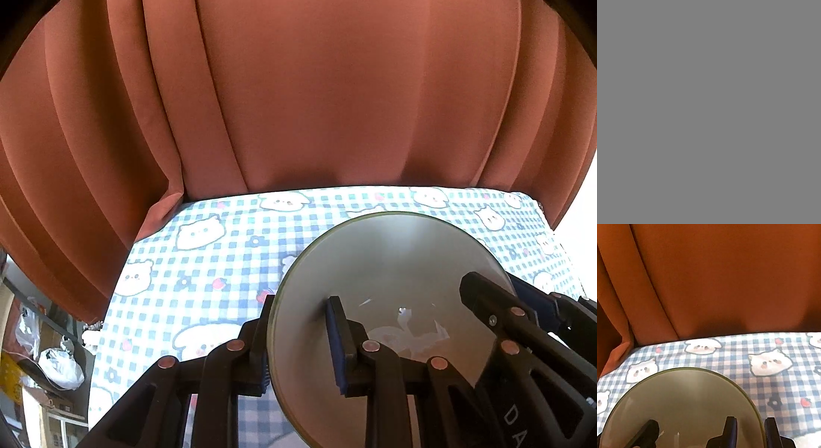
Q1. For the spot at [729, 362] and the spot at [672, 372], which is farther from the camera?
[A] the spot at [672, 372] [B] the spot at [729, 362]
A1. B

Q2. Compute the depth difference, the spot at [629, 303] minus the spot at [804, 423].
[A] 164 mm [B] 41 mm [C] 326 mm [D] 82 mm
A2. A

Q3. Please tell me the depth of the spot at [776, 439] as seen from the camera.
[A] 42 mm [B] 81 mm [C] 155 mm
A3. B

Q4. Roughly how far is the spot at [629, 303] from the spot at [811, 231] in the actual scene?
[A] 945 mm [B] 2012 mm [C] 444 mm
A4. C

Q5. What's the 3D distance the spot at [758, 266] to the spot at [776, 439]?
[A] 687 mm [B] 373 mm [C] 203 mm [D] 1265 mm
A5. B

